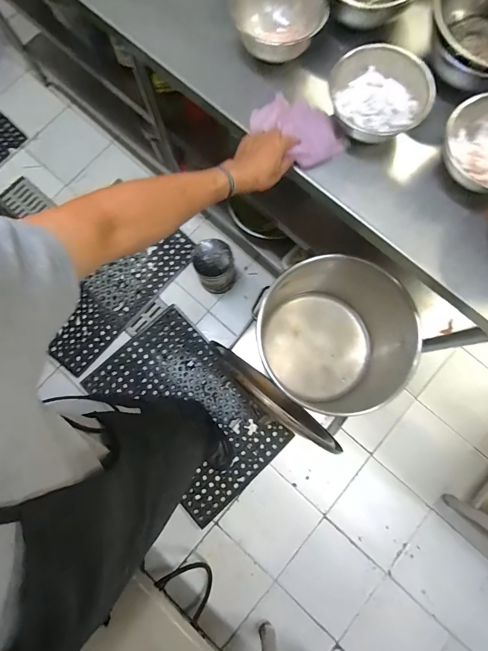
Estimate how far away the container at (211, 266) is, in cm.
134.5
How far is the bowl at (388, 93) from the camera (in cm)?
58.6
